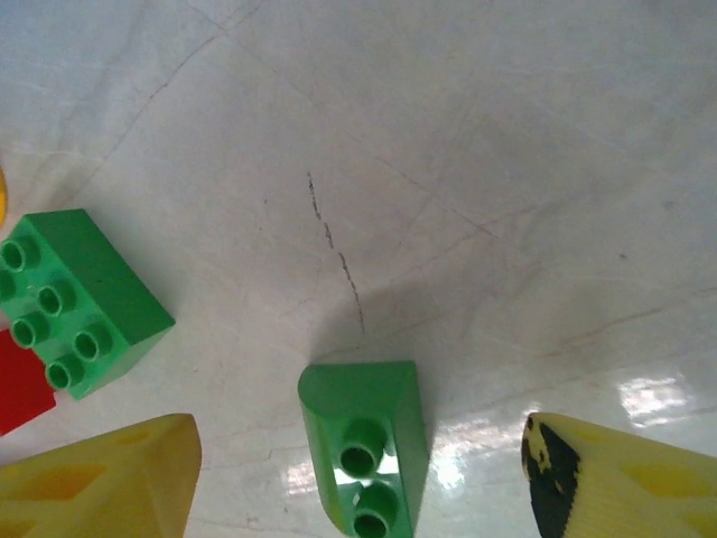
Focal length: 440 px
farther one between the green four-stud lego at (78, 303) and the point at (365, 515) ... The green four-stud lego at (78, 303).
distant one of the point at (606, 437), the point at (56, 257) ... The point at (56, 257).
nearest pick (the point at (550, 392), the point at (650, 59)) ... The point at (650, 59).
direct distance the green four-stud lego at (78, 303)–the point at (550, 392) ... 5.0 inches.
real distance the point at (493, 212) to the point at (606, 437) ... 2.0 inches.
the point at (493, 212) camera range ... 4.1 inches.
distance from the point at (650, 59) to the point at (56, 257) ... 5.9 inches.
